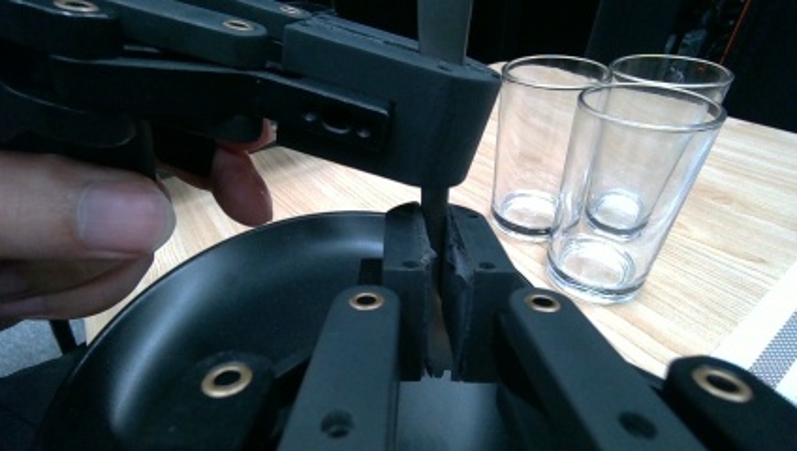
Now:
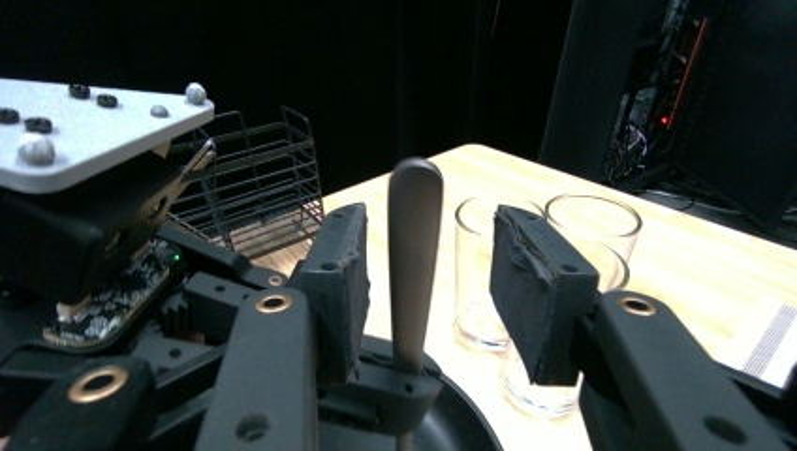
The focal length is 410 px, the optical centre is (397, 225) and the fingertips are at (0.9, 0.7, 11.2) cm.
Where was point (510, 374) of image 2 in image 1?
[555, 258]
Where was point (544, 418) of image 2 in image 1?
[594, 303]
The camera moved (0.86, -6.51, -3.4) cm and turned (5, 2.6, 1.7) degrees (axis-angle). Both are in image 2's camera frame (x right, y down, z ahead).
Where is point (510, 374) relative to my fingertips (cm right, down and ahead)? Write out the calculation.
In image 1: (555, 258)
Lens distortion: small
Without the rotation = (555, 258) rotated by (-5, -2.6, -1.7) degrees = (537, 289)
Parallax in y = 289 − 374 = -85 px
Pixels from centre = 289 − 225 = 64 px
Depth = (focal length × move down − pixels from centre × move ahead) ÷ parallax = (410 × (-6.51) − 64 × (-3.4)) ÷ (-85) = (-2669.1 − (-217.6)) ÷ (-85) = -2451.5 ÷ (-85) = 28.8 cm
Right of the camera = (x − centre x) × depth ÷ focal length = (510 − 397) × 28.8 ÷ 410 = 7.9 cm
Down from the camera = (y − centre y) × depth ÷ focal length = (374 − 225) × 28.8 ÷ 410 = 10.5 cm
Offset = (right, down, depth) − fingertips = (7.9, 10.5, 28.8) − (0.9, 0.7, 11.2) = (7.0, 9.8, 17.6) cm
Is that point where the fingertips would close? no
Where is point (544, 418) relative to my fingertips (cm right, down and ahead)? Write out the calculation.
In image 1: (594, 303)
Lens distortion: small
Without the rotation = (594, 303) rotated by (-5, -2.6, -1.7) degrees = (578, 333)
Parallax in y = 333 − 418 = -85 px
Pixels from centre = 333 − 225 = 108 px
Depth = (focal length × move down − pixels from centre × move ahead) ÷ parallax = (410 × (-6.51) − 108 × (-3.4)) ÷ (-85) = (-2669.1 − (-367.2)) ÷ (-85) = -2301.9 ÷ (-85) = 27.1 cm
Right of the camera ≈ 9.8 cm
Down from the camera ≈ 12.9 cm
Offset = (right, down, depth) − fingertips = (9.8, 12.9, 27.1) − (0.9, 0.7, 11.2) = (8.9, 12.2, 15.9) cm
Is that point where the fingertips would close? no
